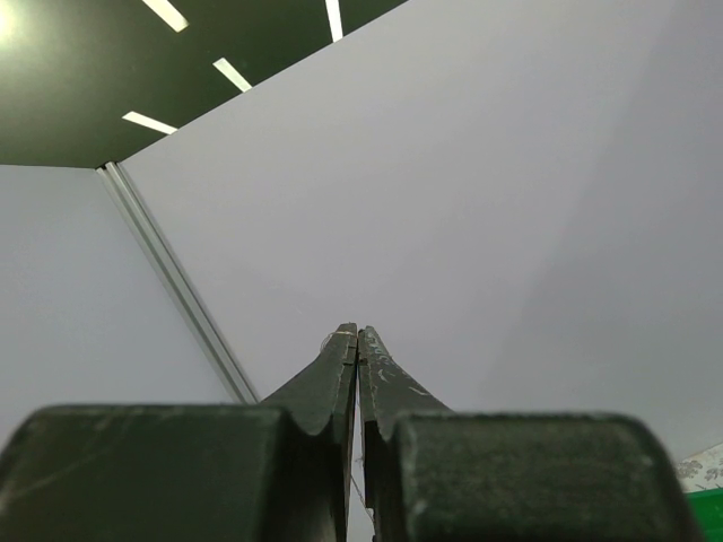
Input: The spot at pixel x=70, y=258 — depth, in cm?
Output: 56.7 centimeters.
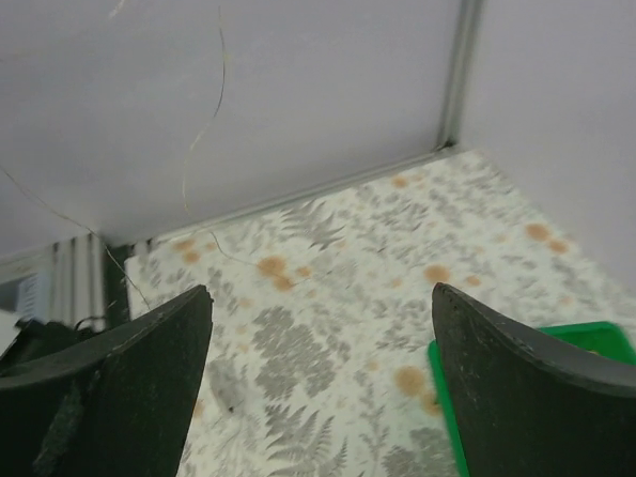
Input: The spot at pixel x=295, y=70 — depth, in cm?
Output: 68.5 centimeters.
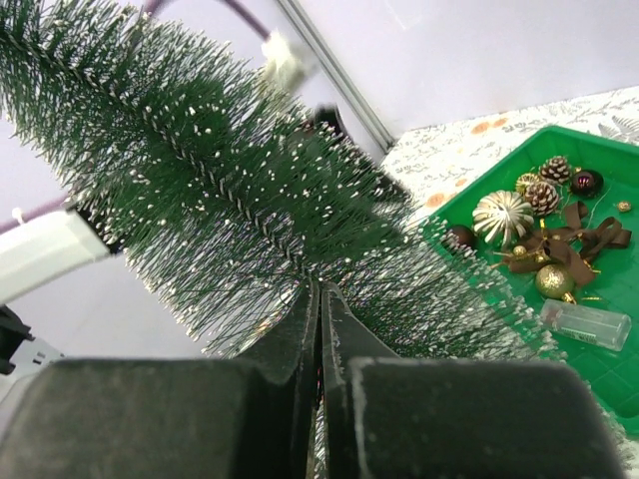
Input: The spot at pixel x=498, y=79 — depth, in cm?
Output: 71.9 centimeters.
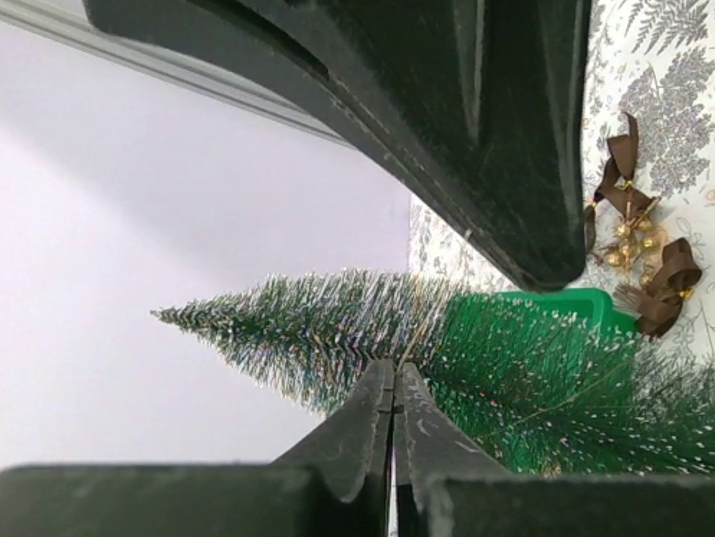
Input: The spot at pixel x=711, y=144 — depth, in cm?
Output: 46.2 centimeters.
